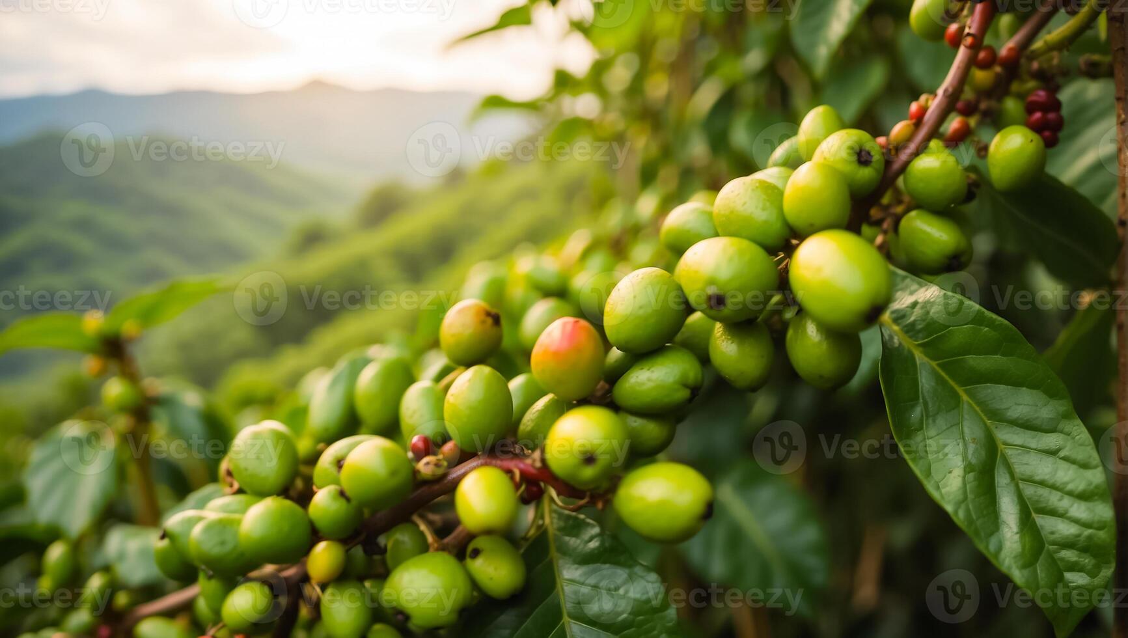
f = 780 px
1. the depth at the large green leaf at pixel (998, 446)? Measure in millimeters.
125 mm.
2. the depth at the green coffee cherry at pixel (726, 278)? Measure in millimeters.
114 mm.
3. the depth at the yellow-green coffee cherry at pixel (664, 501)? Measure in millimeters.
120 mm.
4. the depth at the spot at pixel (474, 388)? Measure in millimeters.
125 mm.
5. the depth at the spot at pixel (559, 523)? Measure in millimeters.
143 mm.
